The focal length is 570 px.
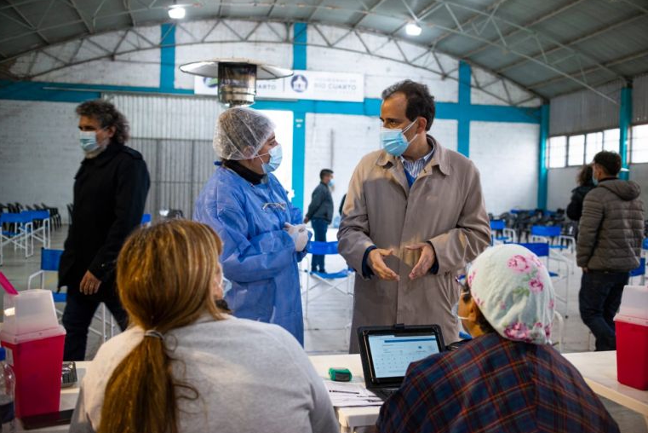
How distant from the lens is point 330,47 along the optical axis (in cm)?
1553

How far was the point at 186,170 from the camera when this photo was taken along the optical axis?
606 inches

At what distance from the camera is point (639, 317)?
5.76ft

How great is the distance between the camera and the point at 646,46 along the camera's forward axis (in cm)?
1183

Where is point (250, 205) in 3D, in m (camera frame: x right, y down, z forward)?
(-0.28, -0.04, 2.14)

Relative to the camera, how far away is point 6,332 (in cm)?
144

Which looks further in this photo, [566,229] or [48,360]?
[566,229]

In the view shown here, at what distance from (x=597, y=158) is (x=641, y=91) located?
11.1m

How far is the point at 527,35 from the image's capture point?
1334cm

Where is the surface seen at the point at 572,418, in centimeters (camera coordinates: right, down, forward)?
(49, 40, 111)

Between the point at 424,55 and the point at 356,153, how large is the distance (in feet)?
11.2

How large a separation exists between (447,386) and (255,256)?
3.37 feet

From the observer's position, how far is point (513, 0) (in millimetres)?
11830

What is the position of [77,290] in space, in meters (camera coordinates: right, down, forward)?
(-1.19, 0.35, 2.73)

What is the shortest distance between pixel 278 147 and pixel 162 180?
13620 mm

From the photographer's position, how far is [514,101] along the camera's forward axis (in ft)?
55.0

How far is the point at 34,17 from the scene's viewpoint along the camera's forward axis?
12.3 metres

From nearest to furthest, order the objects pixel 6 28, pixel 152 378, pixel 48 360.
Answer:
pixel 152 378 → pixel 48 360 → pixel 6 28

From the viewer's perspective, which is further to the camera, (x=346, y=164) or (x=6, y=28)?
(x=346, y=164)

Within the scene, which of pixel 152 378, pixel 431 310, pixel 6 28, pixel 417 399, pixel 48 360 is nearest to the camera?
pixel 152 378

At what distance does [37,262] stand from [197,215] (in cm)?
766

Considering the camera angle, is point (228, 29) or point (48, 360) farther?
point (228, 29)

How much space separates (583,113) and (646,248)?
10.2m
